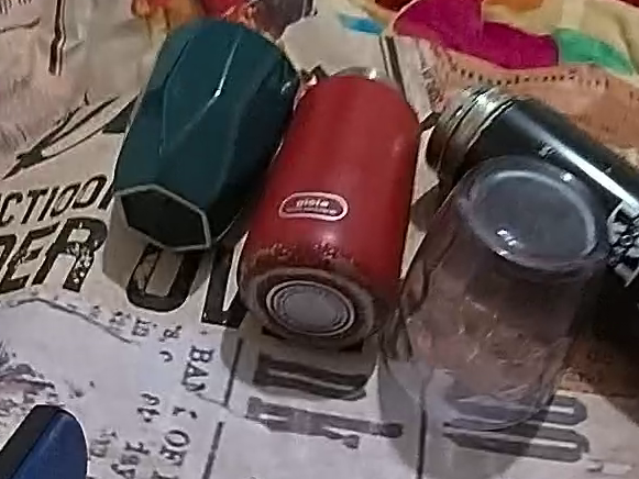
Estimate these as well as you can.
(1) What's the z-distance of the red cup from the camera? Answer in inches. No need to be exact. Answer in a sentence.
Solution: I'd estimate 9 in.
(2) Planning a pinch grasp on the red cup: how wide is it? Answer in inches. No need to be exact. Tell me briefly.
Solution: Around 2 in across.
